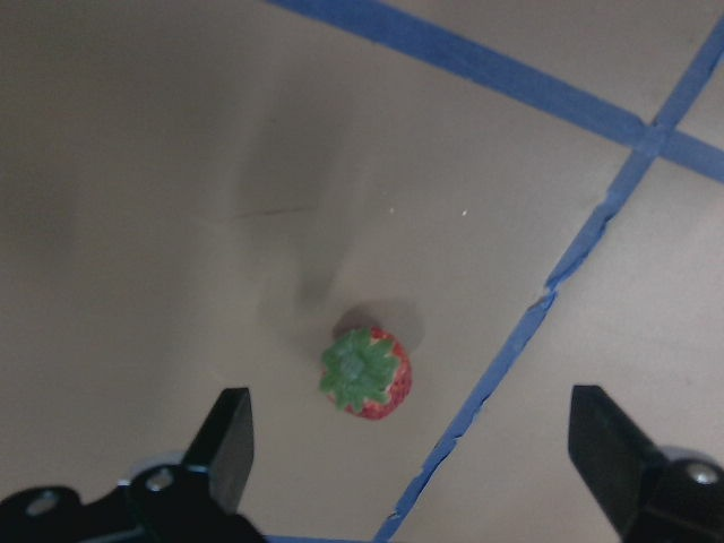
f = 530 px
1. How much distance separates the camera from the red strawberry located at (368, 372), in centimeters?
17.3
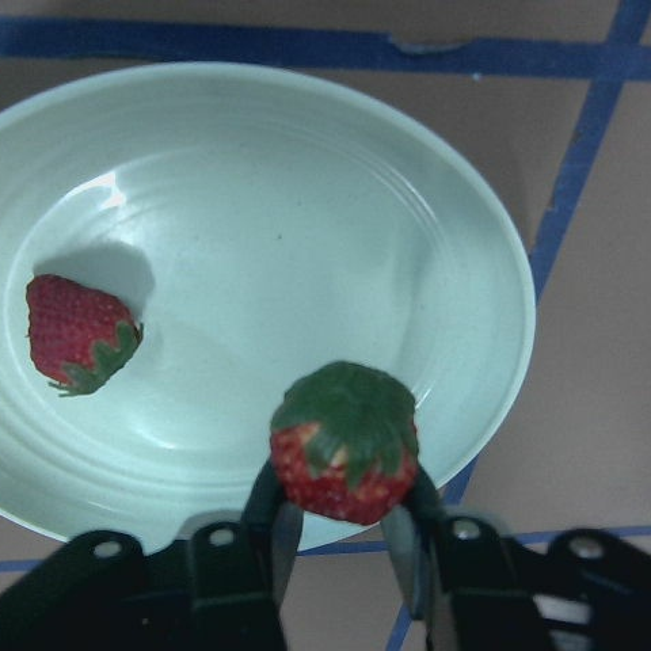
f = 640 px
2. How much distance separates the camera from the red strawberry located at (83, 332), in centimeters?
17.5
